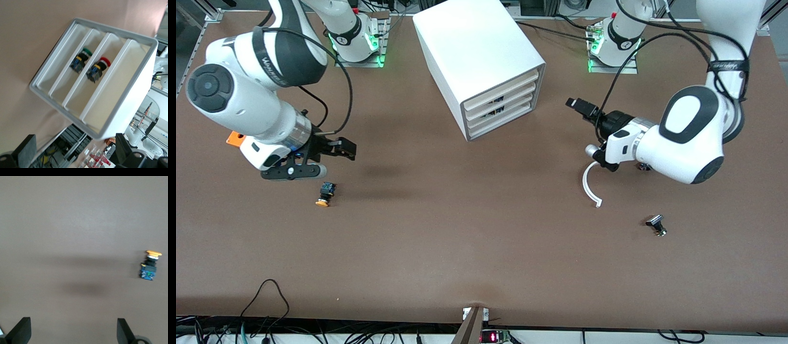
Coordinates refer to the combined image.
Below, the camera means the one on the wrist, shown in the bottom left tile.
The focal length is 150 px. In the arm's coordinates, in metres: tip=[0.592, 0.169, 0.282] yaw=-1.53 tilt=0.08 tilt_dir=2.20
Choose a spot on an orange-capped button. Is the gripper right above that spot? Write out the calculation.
Orange-capped button: at (149, 265)
Where the gripper would land: (86, 272)
Offset right in the image ~ 0.177 m
Offset up in the image ~ 0.023 m
Image right, in the arm's axes = (cos(yaw), sin(yaw)) = (cos(-1.53), sin(-1.53)) = (0.041, -0.999)
Image up, in the arm's axes = (-sin(yaw), cos(yaw)) = (0.999, 0.041)
Move = offset right * image right + offset up * image up = 0.177 * (0.041, -0.999) + 0.023 * (0.999, 0.041) = (0.030, -0.176) m
New position = tip + move = (0.592, 0.169) + (0.030, -0.176) = (0.622, -0.007) m
Distance to move = sqrt(0.030**2 + (-0.176)**2) = 0.179 m
Lined up (within 0.02 m)? 0.179 >= 0.02, so no
